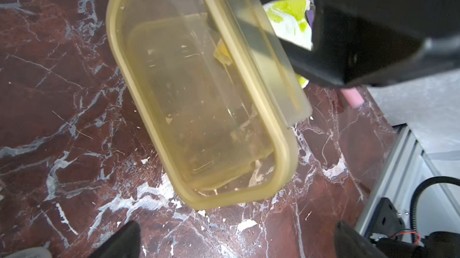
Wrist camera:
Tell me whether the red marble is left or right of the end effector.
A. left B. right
A
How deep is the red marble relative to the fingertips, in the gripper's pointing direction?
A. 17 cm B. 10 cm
B
